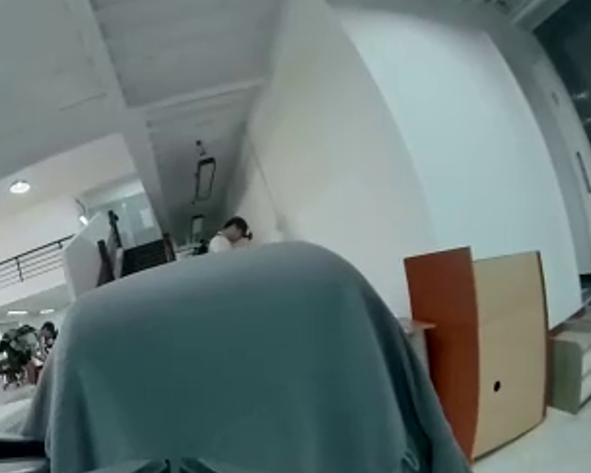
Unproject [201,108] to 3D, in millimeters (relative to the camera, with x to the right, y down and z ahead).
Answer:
(-853, -1330, 2893)

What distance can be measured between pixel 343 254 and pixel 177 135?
220.1cm

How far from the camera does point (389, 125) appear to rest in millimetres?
1611

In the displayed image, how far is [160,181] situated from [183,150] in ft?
1.606

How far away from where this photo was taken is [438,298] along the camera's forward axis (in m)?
1.508

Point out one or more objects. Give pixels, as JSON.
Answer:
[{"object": "grey garment", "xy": [263, 357]}]

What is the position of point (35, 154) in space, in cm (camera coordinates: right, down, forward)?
(-200.2, -83.2, 182.3)

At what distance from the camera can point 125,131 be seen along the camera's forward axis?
2267 mm

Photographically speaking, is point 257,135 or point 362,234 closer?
point 362,234

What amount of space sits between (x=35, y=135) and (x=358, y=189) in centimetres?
249.0

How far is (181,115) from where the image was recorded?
2851mm

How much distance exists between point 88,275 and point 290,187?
3.541 metres

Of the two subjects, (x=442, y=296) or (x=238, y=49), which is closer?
(x=442, y=296)

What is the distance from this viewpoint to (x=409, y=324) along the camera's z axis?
4.966 feet

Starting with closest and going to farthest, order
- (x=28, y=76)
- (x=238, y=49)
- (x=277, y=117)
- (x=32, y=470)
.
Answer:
1. (x=32, y=470)
2. (x=28, y=76)
3. (x=238, y=49)
4. (x=277, y=117)

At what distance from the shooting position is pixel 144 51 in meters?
1.884

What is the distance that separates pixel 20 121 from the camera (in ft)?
5.528

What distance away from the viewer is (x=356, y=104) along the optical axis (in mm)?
1781
